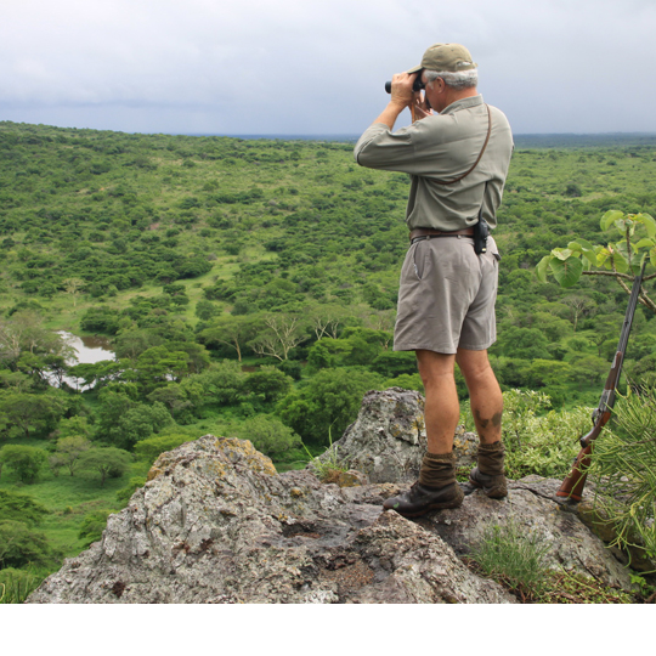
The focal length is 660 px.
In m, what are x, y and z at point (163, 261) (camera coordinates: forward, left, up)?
(73.49, 18.05, 7.36)

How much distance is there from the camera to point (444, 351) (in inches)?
108

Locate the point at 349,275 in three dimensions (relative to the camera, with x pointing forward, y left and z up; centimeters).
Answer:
(6314, -207, 511)

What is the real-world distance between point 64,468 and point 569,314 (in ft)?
119

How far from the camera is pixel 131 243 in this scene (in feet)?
262

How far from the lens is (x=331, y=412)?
34463mm

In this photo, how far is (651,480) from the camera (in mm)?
2823

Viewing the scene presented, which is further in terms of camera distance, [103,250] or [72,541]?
[103,250]

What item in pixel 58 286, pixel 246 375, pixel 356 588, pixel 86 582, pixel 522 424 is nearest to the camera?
pixel 356 588

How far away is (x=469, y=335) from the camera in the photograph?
116 inches

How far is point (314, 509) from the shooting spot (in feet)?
11.7

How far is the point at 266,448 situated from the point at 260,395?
9.97m

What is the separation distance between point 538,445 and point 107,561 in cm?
265

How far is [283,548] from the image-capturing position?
2.84 metres

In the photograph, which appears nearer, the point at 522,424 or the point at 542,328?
the point at 522,424

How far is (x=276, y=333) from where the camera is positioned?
1965 inches

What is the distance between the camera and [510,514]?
310 centimetres

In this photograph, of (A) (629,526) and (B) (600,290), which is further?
(B) (600,290)

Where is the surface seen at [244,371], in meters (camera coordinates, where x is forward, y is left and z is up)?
(47.19, 5.81, -2.98)

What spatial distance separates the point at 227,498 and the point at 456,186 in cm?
178

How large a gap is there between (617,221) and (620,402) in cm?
85

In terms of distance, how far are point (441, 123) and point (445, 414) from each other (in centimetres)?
125

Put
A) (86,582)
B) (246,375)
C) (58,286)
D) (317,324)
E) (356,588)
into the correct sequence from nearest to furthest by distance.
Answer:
(356,588)
(86,582)
(246,375)
(317,324)
(58,286)
